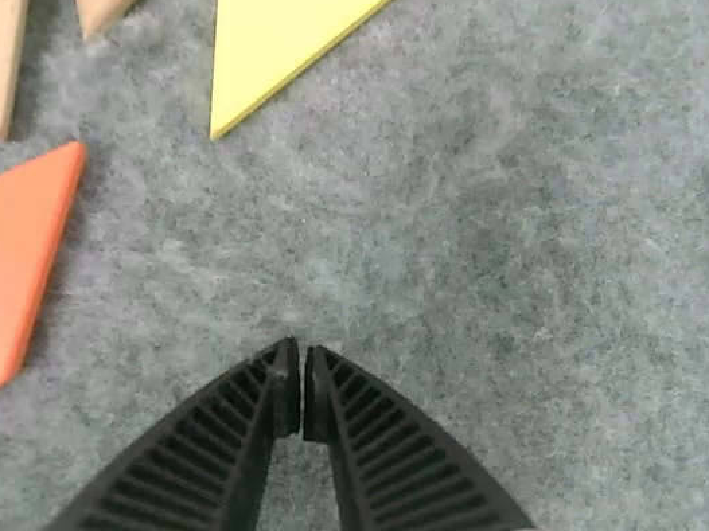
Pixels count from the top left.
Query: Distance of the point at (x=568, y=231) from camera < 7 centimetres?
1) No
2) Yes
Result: 1) No
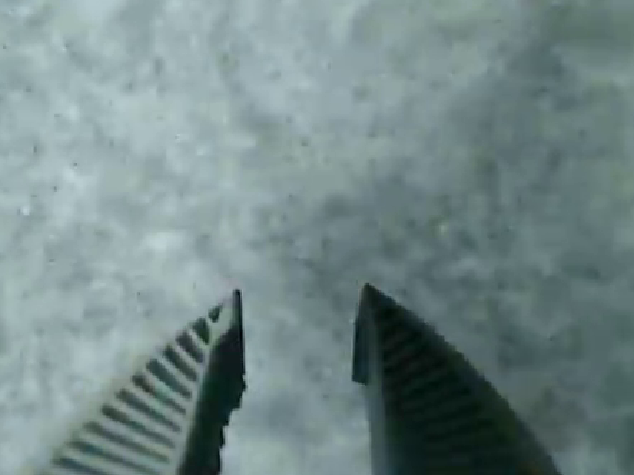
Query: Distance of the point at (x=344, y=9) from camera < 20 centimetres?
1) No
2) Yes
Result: 2) Yes
